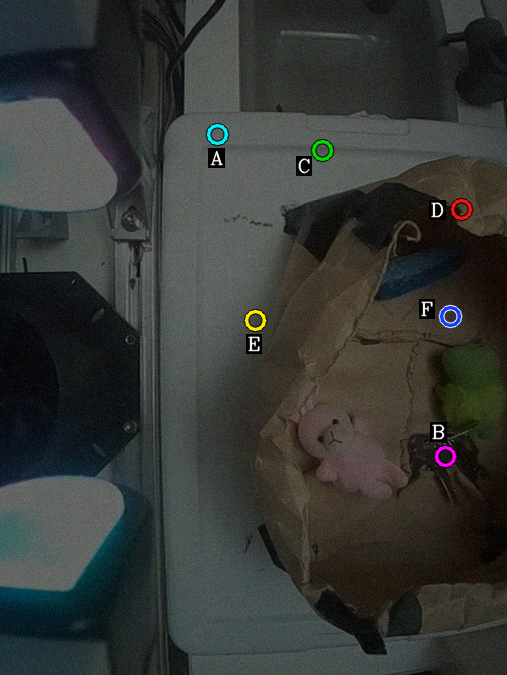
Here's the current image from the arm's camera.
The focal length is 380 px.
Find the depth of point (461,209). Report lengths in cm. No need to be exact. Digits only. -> 17
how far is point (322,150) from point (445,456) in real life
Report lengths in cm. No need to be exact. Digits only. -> 25
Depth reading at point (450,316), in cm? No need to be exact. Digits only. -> 28
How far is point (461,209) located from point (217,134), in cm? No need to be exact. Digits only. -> 19
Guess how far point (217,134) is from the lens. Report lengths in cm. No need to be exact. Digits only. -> 28
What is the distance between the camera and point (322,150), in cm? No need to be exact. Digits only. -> 28
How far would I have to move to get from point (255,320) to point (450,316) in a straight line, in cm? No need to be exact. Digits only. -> 15
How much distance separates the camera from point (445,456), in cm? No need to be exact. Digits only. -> 28
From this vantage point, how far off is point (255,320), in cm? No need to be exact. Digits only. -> 28
